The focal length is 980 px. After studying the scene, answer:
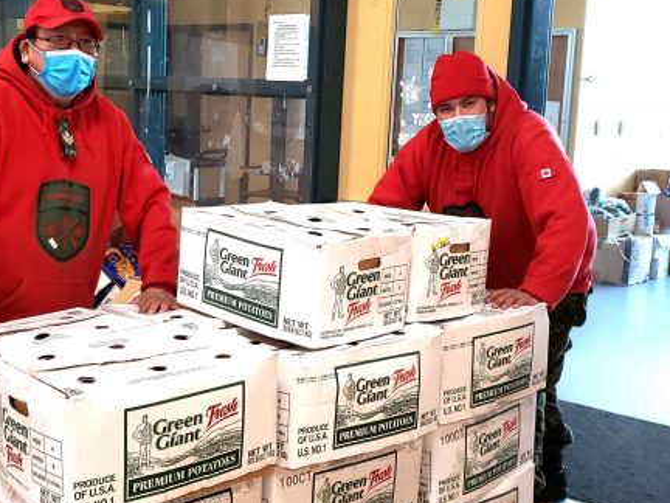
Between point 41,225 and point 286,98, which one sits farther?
point 286,98

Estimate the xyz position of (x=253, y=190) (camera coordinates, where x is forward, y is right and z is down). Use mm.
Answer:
(4374, -366, -275)

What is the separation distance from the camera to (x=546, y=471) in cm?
356

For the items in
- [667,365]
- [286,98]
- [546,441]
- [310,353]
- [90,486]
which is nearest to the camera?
[90,486]

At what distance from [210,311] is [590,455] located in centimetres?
252

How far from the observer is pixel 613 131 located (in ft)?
29.0

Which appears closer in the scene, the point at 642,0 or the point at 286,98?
the point at 286,98

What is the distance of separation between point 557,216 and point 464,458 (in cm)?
82

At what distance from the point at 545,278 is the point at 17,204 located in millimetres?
1348

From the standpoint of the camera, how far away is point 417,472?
2068 mm

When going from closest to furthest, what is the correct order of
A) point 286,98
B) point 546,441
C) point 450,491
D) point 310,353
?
point 310,353 < point 450,491 < point 546,441 < point 286,98

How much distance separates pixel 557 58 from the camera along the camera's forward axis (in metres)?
7.69

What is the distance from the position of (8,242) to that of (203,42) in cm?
238

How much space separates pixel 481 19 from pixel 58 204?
195 cm

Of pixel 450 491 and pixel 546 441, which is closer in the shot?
pixel 450 491

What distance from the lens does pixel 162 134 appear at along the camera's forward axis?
4.69 metres

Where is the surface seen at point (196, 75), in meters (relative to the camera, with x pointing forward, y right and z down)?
(4.50, -0.64, -0.82)

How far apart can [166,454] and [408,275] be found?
2.28 feet

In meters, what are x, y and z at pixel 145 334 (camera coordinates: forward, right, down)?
(1.83, -0.36, 0.16)

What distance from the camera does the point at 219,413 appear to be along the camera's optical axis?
1617 mm

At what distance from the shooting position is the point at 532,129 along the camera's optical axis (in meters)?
2.81

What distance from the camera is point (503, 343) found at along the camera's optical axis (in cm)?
221

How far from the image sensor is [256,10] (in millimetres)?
4278
